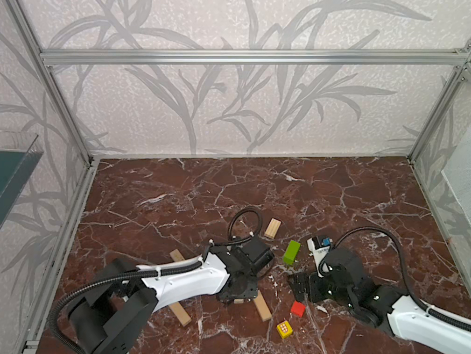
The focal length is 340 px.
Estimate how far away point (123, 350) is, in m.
0.487
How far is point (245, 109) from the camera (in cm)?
113.6
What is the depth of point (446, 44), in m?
0.967
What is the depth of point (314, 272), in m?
0.777
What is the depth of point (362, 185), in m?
1.169
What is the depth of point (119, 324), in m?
0.457
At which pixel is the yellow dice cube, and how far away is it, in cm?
(284, 329), 83.9 cm
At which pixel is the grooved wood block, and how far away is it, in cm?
(274, 224), 104.2 cm
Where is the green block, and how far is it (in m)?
(291, 251), 0.977 m
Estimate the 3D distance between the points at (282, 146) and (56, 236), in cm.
81.5
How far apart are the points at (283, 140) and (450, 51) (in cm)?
55.4
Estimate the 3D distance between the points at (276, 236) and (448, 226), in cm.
56.4
